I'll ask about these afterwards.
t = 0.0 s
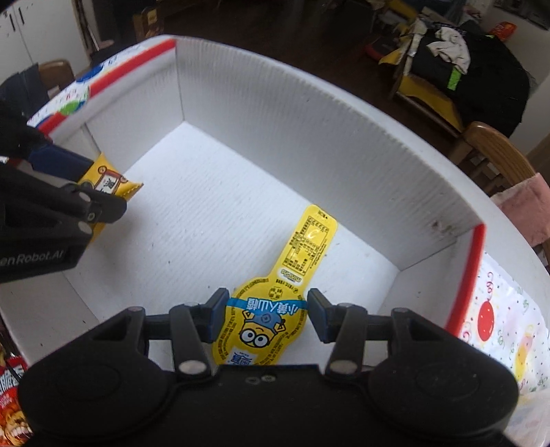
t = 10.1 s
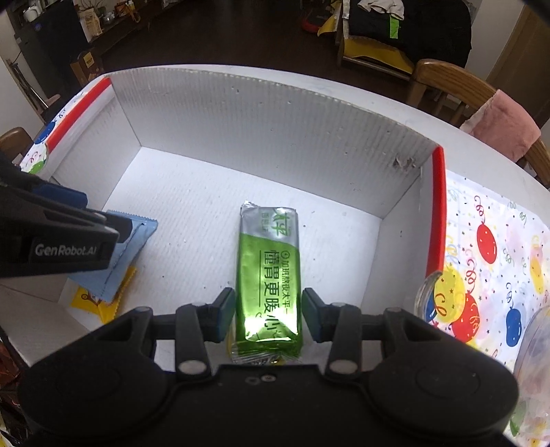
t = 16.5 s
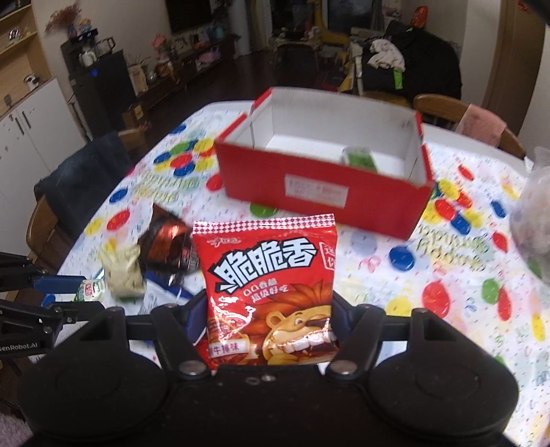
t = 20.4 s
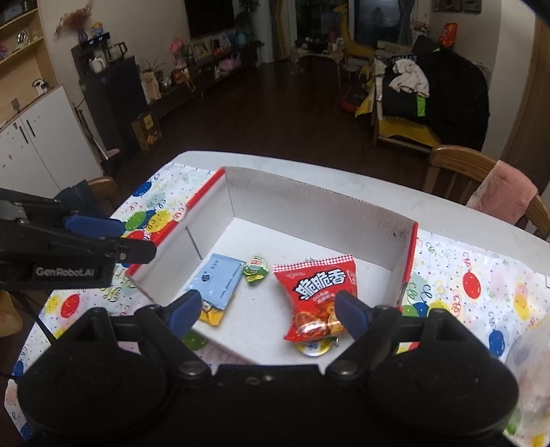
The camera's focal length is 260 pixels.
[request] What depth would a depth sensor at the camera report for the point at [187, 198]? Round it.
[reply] approx. 49 cm
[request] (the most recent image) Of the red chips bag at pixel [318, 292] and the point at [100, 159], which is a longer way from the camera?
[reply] the point at [100, 159]
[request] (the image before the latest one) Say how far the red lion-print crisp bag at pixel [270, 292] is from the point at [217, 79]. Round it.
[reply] approx. 355 cm
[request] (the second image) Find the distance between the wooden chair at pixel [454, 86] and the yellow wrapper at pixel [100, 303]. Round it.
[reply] approx. 69 cm
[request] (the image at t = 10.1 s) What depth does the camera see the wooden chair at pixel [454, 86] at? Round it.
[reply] approx. 38 cm
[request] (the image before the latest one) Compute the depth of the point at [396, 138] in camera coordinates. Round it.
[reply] approx. 41 cm
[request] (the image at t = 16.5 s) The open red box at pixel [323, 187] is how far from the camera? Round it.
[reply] approx. 31 cm
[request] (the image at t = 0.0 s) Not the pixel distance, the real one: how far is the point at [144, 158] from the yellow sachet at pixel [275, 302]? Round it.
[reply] approx. 20 cm
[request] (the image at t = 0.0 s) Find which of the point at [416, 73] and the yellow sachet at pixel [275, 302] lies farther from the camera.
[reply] the point at [416, 73]
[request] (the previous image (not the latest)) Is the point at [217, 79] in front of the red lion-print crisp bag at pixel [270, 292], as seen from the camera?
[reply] nope
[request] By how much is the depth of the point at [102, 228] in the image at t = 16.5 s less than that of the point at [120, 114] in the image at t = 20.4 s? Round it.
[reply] 140 cm
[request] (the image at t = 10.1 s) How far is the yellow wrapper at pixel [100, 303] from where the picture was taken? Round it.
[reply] approx. 17 cm
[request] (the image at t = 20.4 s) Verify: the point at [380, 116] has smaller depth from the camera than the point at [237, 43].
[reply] yep
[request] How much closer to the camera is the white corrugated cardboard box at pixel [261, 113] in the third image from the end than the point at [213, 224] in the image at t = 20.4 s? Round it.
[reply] 21 cm
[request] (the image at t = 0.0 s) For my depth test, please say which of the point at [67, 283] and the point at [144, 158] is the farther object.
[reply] the point at [144, 158]
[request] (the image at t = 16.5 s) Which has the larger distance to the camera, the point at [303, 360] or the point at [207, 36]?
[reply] the point at [207, 36]
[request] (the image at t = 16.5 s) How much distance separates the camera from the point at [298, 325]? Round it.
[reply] approx. 11 cm
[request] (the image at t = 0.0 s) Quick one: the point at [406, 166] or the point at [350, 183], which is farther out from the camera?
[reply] the point at [350, 183]
